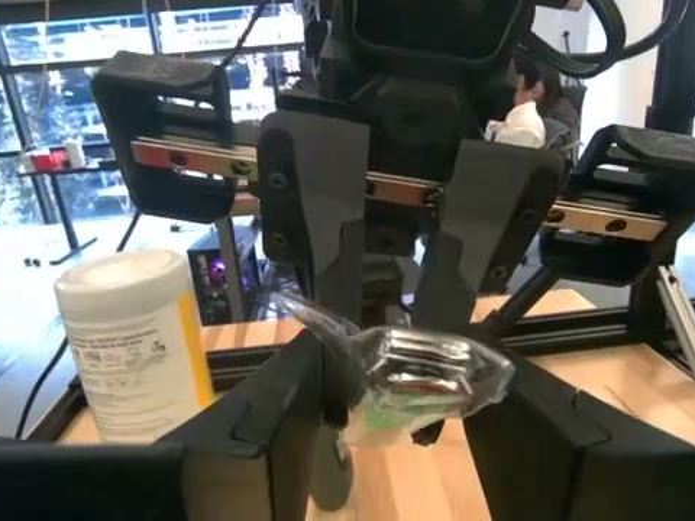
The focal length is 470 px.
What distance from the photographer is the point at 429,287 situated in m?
0.121

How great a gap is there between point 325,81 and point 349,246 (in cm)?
5.5

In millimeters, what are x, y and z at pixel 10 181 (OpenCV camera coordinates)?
(-3067, -719, 4272)

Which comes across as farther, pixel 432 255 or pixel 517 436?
pixel 432 255

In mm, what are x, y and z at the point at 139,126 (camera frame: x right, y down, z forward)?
(-63, -41, 143)

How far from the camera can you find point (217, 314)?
238.2cm

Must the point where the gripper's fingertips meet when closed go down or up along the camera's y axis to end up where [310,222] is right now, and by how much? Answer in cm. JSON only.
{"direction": "up", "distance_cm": 3.0}

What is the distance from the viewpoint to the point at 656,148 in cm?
12.9

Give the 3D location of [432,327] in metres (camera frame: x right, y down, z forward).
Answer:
(0.021, 0.017, 0.117)

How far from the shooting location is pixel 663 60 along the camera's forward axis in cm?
50.0

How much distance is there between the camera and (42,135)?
420.2cm

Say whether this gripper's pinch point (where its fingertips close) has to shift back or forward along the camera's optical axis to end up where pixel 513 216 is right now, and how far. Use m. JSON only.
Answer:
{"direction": "forward", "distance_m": 0.021}

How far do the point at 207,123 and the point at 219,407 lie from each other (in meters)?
0.104

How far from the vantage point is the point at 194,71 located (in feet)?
0.443

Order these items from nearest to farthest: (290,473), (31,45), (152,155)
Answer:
1. (290,473)
2. (152,155)
3. (31,45)

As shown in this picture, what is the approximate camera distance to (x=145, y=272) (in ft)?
1.269

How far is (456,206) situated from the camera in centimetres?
12.7

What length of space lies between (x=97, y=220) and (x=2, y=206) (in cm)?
104.3

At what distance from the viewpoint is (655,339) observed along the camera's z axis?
1.947 ft

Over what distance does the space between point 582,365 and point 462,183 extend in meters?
0.534

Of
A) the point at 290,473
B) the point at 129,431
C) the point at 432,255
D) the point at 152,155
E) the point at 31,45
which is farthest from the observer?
the point at 31,45

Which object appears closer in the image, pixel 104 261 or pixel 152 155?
pixel 152 155

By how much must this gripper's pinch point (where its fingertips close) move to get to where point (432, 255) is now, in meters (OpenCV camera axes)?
(0.011, -0.021, 0.015)

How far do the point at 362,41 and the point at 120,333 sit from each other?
0.324 metres

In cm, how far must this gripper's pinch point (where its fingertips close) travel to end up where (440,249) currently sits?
3.1

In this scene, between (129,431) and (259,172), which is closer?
(259,172)

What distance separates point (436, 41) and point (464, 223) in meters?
0.055
